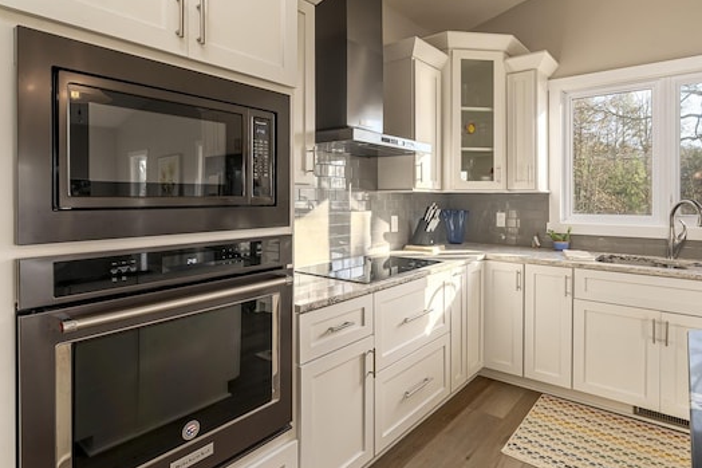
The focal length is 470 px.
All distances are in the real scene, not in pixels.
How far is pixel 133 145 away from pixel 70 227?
255 millimetres

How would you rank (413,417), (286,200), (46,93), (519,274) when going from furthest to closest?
(519,274) → (413,417) → (286,200) → (46,93)

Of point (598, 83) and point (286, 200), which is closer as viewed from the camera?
point (286, 200)

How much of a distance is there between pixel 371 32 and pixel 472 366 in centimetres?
211

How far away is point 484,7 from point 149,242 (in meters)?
3.20

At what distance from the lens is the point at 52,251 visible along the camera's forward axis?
1.07m

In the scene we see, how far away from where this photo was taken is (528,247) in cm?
344

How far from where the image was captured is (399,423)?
224 centimetres

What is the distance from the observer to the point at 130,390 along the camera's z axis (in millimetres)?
1215

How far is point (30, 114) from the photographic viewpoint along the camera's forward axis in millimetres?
1029

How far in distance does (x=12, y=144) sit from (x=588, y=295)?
2.71 metres

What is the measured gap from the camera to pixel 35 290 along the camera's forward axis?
41.1 inches

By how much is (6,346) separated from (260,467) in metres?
0.85

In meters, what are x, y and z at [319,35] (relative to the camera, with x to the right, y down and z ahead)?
(-0.16, -1.07, 2.56)

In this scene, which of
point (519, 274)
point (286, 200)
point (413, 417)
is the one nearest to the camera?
point (286, 200)

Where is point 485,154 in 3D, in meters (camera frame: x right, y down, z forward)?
(0.97, -0.56, 3.29)

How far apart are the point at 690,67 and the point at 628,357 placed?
5.96 ft

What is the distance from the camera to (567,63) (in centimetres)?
329

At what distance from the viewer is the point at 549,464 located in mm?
2128

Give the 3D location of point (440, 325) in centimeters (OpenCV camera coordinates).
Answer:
(51, 52, 259)

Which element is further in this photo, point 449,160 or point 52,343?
point 449,160

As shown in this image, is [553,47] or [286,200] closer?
[286,200]

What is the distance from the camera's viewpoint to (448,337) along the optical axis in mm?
2666
